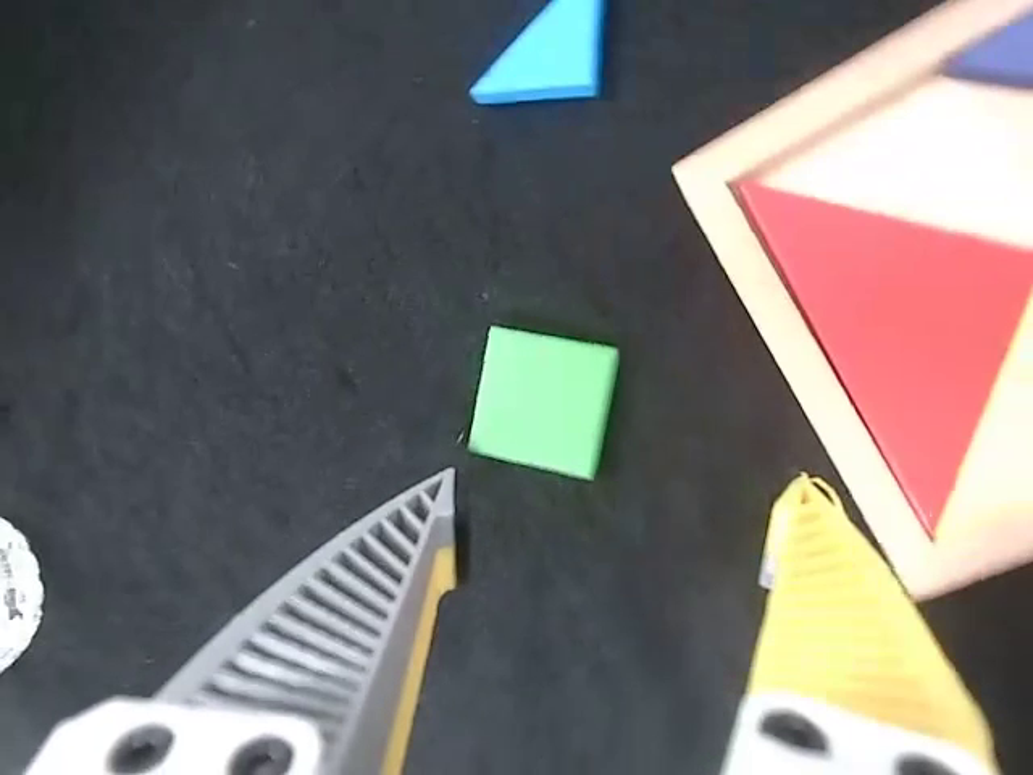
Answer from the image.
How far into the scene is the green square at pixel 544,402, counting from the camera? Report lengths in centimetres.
19.4
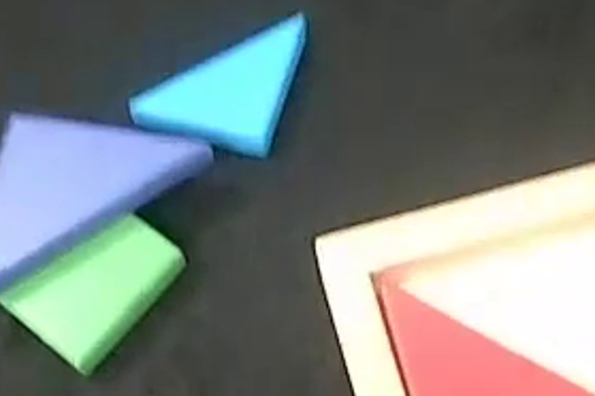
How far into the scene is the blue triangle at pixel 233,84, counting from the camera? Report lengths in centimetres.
22.3
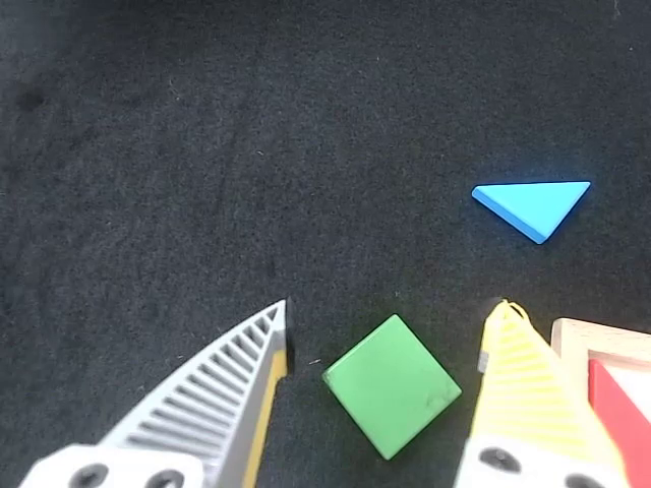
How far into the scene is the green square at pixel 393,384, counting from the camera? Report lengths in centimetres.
16.1
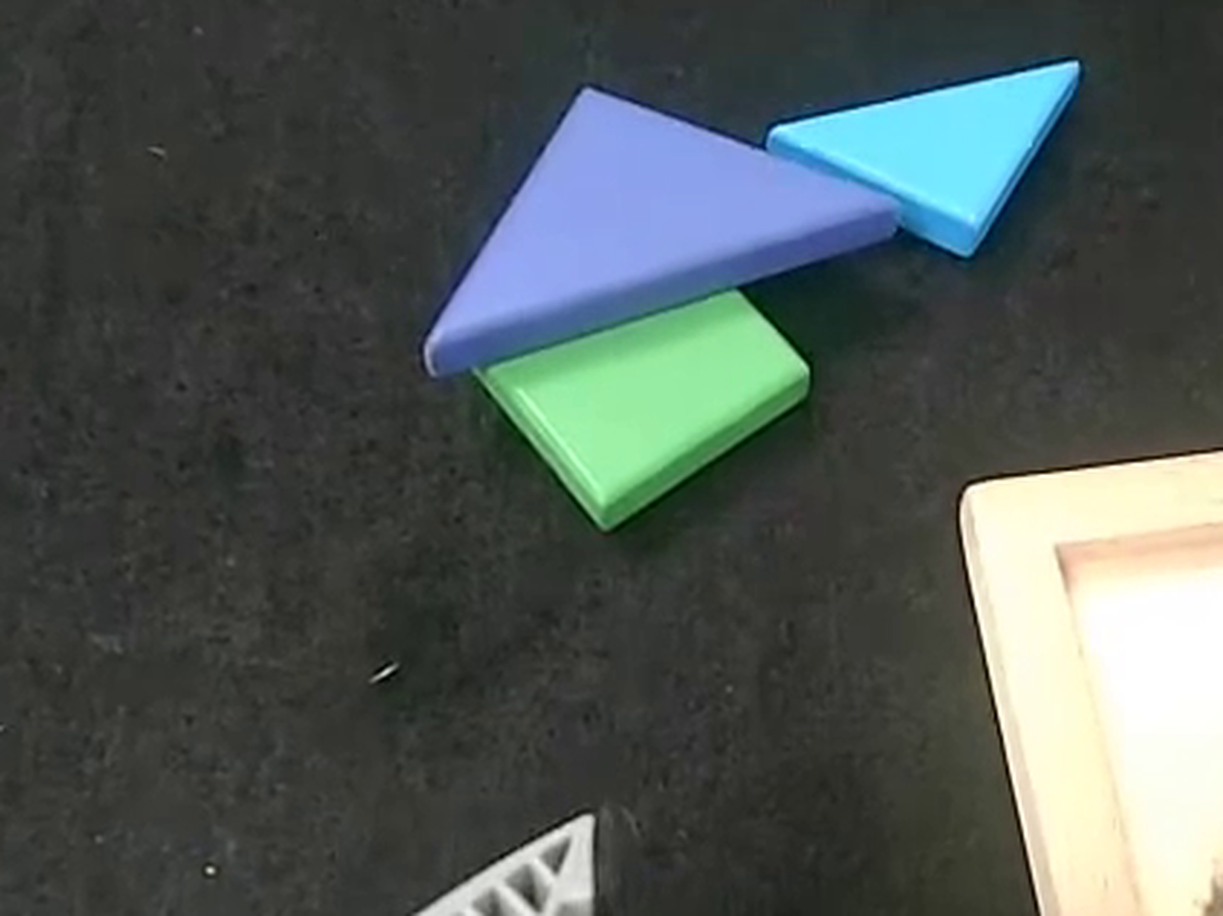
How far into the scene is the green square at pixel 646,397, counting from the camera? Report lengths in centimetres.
17.3
